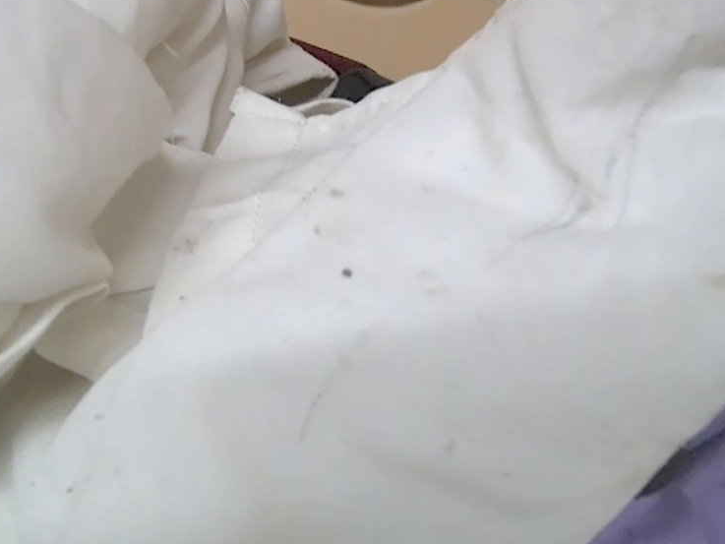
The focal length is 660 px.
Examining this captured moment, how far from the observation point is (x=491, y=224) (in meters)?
0.115

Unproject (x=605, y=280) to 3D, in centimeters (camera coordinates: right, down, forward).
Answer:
(3.7, 0.2, 10.4)

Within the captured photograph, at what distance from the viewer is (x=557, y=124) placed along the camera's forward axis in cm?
11.7

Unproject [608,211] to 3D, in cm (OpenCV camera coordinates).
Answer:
(3.9, -0.8, 10.9)

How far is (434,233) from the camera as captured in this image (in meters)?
0.117

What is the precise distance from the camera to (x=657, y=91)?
0.362 feet

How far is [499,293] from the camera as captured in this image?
0.354 ft

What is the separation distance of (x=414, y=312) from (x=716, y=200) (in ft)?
0.154

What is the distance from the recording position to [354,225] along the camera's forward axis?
0.123 metres

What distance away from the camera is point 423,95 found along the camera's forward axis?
13.3 cm

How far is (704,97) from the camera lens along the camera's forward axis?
0.351 feet

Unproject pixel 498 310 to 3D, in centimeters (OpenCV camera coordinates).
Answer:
(2.1, 0.6, 10.7)

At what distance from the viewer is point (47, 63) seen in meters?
0.131
